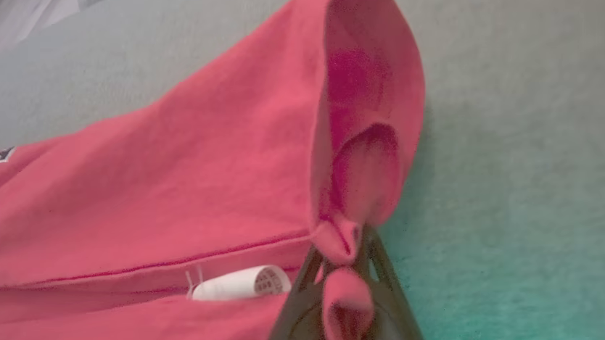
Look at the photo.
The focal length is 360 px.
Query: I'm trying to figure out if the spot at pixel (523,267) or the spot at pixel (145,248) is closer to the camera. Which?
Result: spot at pixel (523,267)
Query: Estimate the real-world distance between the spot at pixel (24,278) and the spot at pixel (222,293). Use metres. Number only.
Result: 0.099
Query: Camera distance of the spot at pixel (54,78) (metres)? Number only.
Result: 0.278
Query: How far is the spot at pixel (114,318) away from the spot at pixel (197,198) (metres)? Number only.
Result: 0.054
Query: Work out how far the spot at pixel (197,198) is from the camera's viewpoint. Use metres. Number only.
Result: 0.141
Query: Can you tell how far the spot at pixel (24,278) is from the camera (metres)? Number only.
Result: 0.158
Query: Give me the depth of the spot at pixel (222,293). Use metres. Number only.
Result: 0.119
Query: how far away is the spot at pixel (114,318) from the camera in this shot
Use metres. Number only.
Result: 0.135
